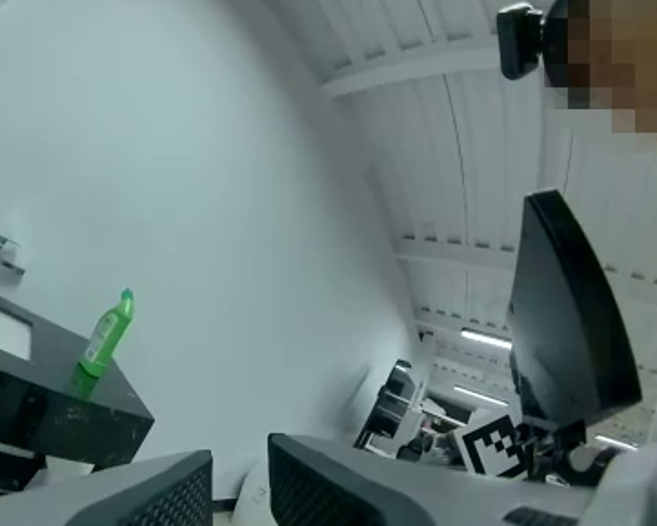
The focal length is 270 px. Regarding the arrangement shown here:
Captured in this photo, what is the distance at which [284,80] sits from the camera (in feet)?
4.544

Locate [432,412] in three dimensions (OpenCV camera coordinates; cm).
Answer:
(235.0, 302.2, 546.1)

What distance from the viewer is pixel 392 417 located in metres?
2.654

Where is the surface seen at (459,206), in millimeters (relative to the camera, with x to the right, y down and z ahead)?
(1068, -464, 2301)

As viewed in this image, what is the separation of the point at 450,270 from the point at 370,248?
1.191 meters

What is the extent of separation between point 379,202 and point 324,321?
1176mm

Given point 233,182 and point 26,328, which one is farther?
point 233,182

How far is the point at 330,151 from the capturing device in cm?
177.3

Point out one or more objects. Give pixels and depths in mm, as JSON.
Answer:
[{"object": "bottle", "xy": [104, 344], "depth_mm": 462}]

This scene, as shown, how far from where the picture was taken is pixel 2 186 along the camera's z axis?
1.411 ft

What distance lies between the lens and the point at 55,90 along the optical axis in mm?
526

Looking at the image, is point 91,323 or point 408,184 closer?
point 91,323

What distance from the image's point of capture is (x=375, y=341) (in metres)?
2.811

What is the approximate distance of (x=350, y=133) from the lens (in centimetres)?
195.8

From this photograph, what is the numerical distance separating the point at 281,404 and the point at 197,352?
838 mm

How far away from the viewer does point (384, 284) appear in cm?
278.1

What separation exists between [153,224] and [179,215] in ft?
0.377

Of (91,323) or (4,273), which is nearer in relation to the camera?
(4,273)
